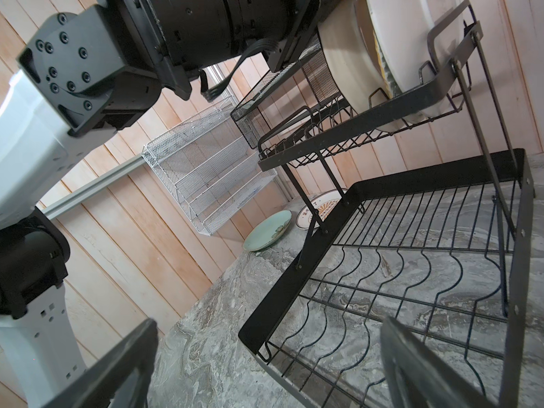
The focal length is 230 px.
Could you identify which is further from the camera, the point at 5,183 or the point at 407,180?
the point at 407,180

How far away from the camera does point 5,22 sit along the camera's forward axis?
541 mm

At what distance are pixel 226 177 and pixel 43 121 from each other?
571mm

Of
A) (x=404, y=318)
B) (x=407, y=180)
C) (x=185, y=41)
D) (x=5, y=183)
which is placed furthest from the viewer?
(x=407, y=180)

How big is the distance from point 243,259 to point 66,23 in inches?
26.37

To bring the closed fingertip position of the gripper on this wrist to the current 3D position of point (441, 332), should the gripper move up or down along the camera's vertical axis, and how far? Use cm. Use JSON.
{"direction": "down", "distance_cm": 8.9}

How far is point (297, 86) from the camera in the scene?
0.679m

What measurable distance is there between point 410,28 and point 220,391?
505mm

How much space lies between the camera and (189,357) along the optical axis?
50.2 cm

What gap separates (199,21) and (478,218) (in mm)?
447

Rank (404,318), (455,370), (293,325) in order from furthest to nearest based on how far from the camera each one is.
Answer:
1. (293,325)
2. (404,318)
3. (455,370)

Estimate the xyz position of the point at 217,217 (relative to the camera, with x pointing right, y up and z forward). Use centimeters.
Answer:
(-17.5, -3.9, 71.9)

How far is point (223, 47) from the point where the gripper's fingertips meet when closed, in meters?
0.180

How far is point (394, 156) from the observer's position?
60.2 centimetres

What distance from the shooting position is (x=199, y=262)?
0.790 metres

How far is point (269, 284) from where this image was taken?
0.552m

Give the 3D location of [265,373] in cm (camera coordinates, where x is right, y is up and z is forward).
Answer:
(-1.1, -24.7, 36.0)

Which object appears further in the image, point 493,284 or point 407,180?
point 407,180

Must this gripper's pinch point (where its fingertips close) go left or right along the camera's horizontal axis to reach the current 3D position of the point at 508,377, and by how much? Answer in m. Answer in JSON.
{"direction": "right", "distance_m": 0.170}

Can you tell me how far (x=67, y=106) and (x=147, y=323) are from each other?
16.5 centimetres

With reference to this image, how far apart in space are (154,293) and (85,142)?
63.7 centimetres

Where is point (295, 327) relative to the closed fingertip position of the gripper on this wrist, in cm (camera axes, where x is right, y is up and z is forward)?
(4.3, -15.1, 30.3)

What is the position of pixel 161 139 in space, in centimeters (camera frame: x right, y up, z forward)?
(-30.9, 17.0, 63.0)

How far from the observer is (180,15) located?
0.474 ft

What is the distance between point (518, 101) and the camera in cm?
40.4

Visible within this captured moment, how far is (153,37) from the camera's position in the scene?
0.509 ft

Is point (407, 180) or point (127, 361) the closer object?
point (127, 361)
